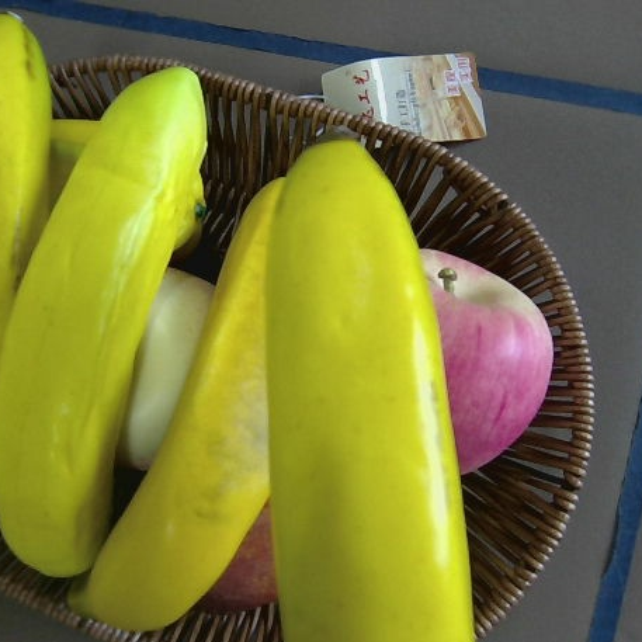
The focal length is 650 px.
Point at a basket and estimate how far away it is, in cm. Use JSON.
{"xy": [519, 498], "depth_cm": 25.2}
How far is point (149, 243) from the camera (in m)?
0.20
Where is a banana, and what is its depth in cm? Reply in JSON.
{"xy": [128, 200], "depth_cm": 20.2}
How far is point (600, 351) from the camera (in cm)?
28.4
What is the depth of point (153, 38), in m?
0.33
